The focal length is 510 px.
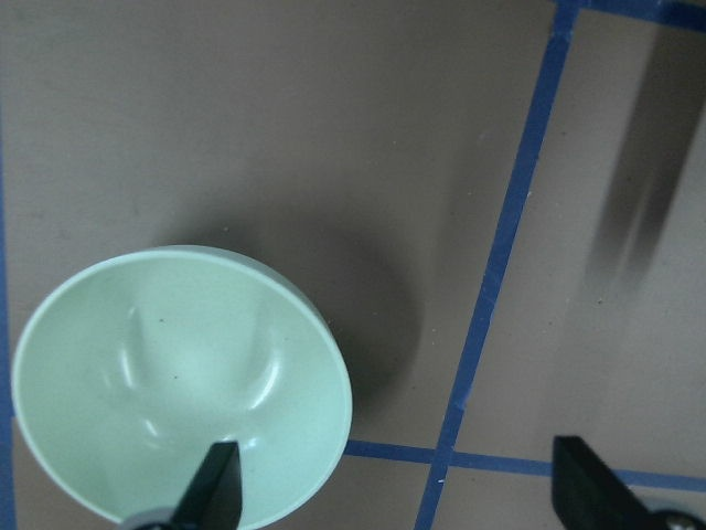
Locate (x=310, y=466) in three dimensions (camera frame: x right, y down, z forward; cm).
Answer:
(-2.0, 8.8, 22.5)

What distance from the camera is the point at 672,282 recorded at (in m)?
0.253

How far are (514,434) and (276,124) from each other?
204 mm

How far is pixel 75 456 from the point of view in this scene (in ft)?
0.723

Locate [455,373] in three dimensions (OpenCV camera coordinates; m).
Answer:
(0.052, 0.056, 0.266)

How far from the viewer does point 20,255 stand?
0.240 meters

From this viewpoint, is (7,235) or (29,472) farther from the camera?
(29,472)

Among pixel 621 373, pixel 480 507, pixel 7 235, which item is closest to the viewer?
pixel 7 235

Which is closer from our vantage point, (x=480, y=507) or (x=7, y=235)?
(x=7, y=235)

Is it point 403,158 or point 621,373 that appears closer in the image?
point 403,158

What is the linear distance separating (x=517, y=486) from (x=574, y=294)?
0.118m

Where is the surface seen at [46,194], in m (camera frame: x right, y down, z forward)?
(-0.139, -0.032, 0.231)

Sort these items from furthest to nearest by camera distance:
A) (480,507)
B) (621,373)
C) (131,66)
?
(480,507), (621,373), (131,66)

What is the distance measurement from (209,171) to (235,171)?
0.012m

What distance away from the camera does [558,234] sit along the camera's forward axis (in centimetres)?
24.4

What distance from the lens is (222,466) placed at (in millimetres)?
129

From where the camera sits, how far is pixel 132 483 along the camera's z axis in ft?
0.763

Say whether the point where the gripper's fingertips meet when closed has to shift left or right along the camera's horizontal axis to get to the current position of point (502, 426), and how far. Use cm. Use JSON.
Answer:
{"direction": "right", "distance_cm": 6.8}

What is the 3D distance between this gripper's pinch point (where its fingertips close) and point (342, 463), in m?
0.134

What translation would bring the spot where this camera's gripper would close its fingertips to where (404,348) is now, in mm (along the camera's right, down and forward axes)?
(13, -15, 101)

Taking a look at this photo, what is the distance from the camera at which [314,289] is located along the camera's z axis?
249 millimetres

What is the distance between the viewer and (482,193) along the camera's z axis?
23.6 cm

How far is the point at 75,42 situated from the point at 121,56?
0.019 metres

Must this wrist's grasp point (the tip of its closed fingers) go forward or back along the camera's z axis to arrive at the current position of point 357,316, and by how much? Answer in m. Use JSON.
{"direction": "forward", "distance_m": 0.094}

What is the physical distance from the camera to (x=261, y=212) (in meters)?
0.236

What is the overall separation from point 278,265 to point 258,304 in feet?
0.067

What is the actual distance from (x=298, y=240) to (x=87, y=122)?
10.4 cm
